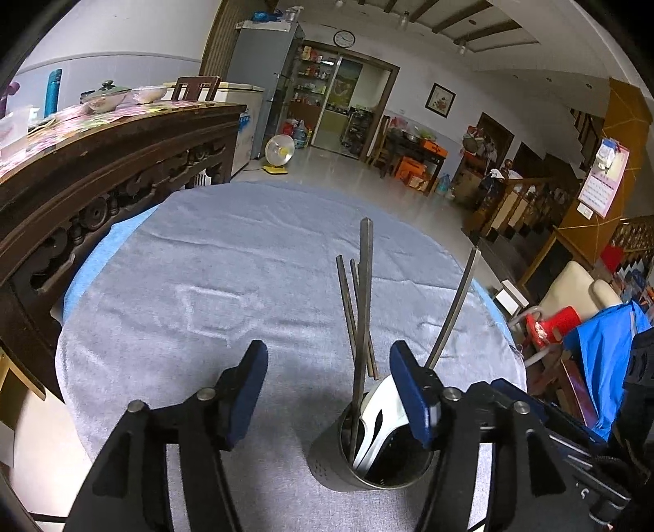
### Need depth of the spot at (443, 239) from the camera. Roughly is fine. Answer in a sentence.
It's 2.6 m away.

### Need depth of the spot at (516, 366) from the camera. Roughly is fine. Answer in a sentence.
It's 0.4 m away.

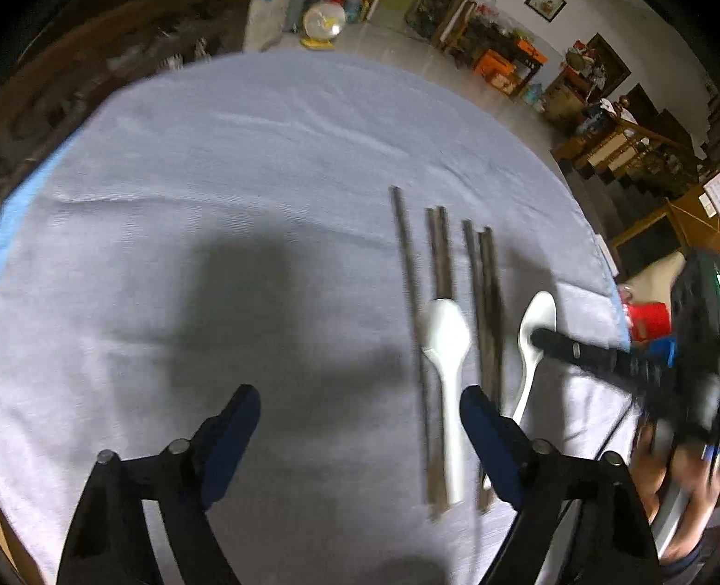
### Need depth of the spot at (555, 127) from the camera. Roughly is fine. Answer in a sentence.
It's 3.0 m away.

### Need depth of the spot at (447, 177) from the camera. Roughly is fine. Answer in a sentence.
It's 0.3 m away.

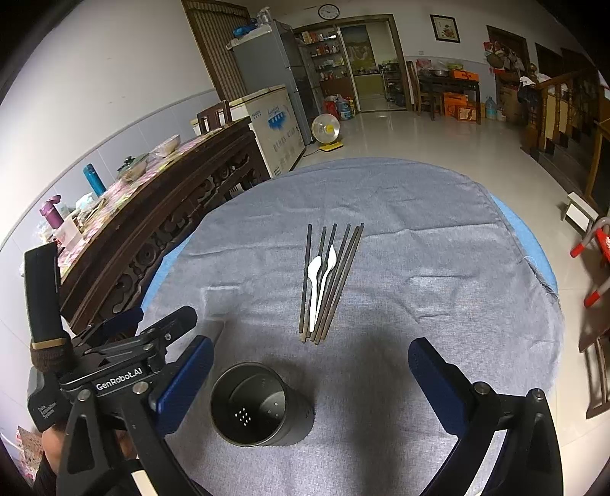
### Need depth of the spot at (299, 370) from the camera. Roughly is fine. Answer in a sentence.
It's 0.3 m away.

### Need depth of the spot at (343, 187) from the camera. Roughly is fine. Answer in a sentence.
It's 0.6 m away.

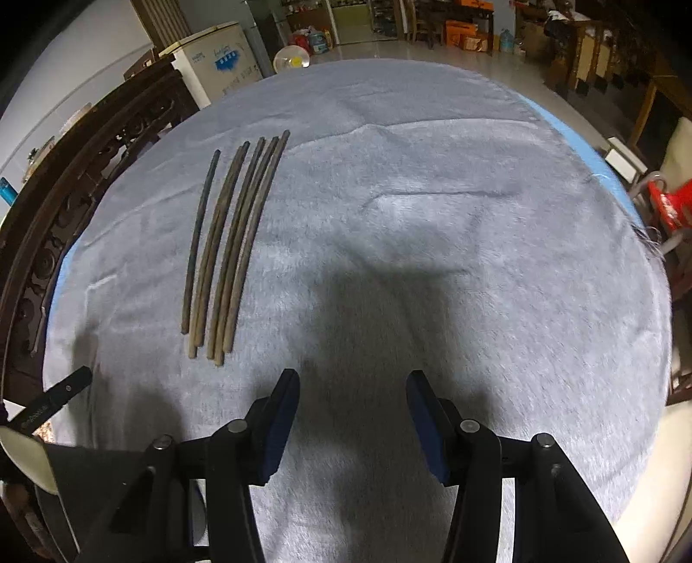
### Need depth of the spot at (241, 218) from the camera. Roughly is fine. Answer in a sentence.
It's 0.2 m away.

